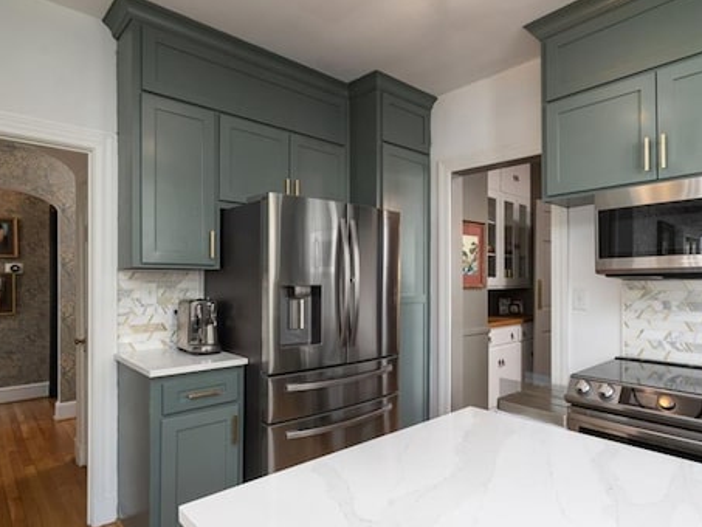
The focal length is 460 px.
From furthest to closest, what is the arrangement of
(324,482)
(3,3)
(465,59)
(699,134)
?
1. (465,59)
2. (3,3)
3. (699,134)
4. (324,482)

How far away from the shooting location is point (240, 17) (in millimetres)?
2578

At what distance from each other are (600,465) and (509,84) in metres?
2.56

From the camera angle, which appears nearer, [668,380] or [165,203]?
[668,380]

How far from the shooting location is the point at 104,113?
266 centimetres

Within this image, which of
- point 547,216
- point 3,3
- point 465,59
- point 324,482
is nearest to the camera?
point 324,482

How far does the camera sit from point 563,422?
206 cm

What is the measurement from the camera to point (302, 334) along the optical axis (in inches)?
97.4

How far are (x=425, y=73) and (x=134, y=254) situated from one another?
2092 millimetres

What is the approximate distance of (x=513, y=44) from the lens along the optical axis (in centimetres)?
265

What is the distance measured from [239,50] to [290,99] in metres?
0.40

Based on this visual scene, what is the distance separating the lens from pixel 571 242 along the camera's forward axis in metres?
2.57

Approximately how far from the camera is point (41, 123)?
97.4 inches

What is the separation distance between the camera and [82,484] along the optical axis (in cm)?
308

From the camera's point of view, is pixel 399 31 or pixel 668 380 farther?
pixel 399 31

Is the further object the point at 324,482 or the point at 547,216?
the point at 547,216

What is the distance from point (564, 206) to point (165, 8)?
7.68 feet

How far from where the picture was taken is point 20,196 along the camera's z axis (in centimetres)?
544

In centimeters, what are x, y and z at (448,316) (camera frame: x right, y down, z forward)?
(72, 39, 330)

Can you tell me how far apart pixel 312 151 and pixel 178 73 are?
2.91 feet

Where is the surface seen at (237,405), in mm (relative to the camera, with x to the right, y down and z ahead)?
(-565, 725, 2393)

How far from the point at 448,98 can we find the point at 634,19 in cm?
148

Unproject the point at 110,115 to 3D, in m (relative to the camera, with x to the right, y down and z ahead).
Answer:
(-1.27, -0.79, 2.68)
